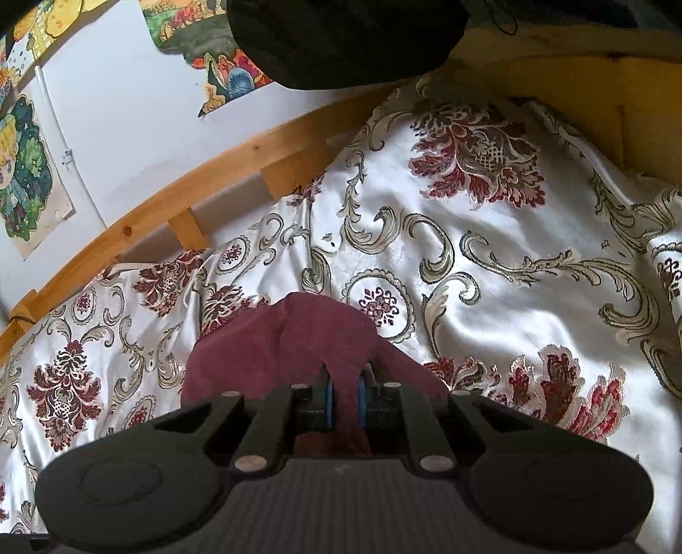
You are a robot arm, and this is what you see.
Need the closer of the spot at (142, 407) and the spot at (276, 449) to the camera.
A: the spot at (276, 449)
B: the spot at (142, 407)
A
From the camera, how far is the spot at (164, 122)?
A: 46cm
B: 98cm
A
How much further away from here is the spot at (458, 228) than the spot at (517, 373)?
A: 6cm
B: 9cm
B
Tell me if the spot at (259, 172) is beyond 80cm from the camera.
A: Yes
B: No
B
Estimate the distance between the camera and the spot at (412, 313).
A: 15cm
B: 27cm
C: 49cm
B
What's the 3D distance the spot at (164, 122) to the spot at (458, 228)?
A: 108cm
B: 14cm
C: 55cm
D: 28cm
C
